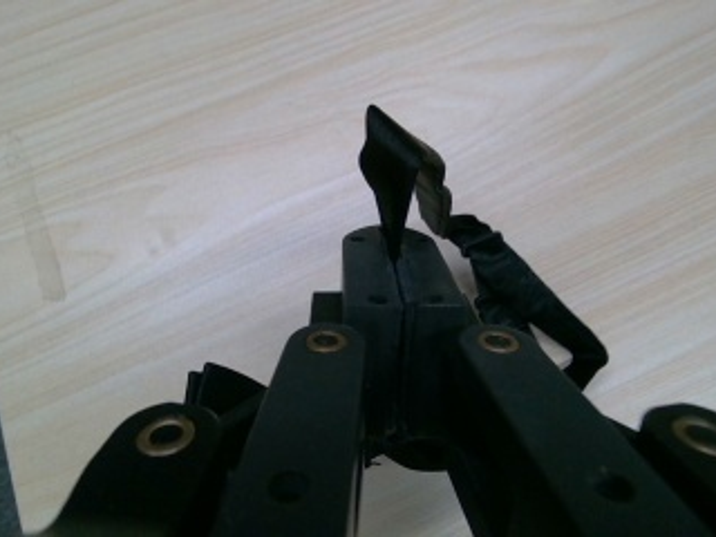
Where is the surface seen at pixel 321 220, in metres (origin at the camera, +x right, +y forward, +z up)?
(-0.016, 0.204, 0.020)

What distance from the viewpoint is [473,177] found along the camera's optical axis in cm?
20.9

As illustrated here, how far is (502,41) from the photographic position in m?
0.229

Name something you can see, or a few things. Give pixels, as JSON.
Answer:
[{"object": "black strap", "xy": [392, 182]}]

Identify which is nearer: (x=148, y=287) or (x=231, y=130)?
(x=148, y=287)

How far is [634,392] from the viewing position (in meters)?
0.182

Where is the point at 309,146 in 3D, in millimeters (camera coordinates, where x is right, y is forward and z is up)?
(-21, 214, 54)

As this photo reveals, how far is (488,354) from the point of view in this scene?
75 mm

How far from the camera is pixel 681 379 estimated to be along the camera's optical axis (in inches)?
7.21

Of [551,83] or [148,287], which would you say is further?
[551,83]

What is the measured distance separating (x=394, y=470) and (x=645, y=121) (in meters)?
0.184

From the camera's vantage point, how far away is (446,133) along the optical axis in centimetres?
21.5

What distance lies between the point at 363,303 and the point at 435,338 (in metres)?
0.015

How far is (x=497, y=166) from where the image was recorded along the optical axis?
0.689 feet

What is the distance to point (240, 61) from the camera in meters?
0.229

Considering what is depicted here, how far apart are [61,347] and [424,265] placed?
0.527 ft

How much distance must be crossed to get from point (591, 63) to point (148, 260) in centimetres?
21.8

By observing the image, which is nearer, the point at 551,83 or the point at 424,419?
the point at 424,419
